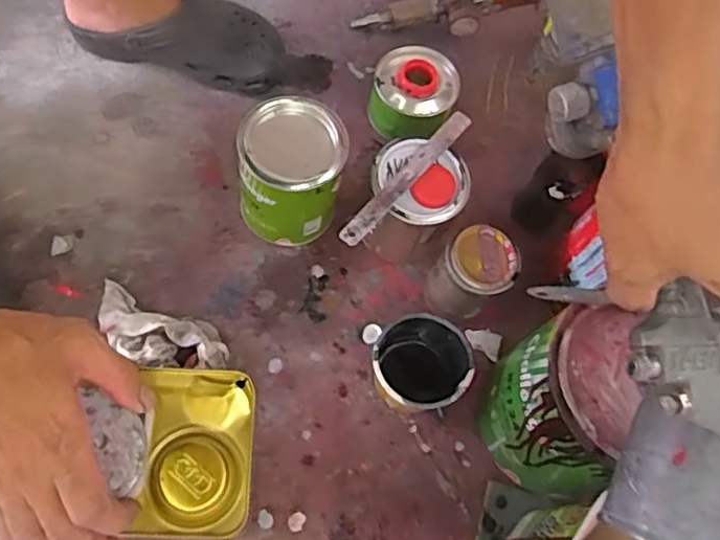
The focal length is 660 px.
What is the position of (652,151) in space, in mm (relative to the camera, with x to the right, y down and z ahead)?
(125, -51, 293)

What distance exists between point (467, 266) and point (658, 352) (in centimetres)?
31.3

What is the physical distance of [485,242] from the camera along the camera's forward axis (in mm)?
681

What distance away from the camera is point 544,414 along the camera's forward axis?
55.5cm

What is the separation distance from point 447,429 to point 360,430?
9.4 cm

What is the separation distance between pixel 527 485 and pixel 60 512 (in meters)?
0.467

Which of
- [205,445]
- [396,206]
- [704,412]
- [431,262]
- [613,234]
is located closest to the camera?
[613,234]

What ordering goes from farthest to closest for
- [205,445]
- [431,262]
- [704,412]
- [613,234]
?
[431,262], [205,445], [704,412], [613,234]

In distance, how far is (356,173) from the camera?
0.793m

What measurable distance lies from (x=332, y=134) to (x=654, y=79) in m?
0.417

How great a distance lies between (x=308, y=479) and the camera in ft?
2.193

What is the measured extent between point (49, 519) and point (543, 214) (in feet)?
2.032

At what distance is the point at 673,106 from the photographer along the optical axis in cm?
27.9

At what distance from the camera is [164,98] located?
2.611 feet

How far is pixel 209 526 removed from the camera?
0.409m

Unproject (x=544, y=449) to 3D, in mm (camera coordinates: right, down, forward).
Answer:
(159, 155, 582)

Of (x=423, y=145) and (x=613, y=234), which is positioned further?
(x=423, y=145)

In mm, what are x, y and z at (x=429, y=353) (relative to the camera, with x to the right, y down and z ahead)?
(75, 90, 720)

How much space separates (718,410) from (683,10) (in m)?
0.223

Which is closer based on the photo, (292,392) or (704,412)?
(704,412)

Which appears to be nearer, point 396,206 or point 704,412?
point 704,412

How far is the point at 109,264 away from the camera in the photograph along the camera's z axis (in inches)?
28.07

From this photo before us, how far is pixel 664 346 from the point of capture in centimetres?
36.6
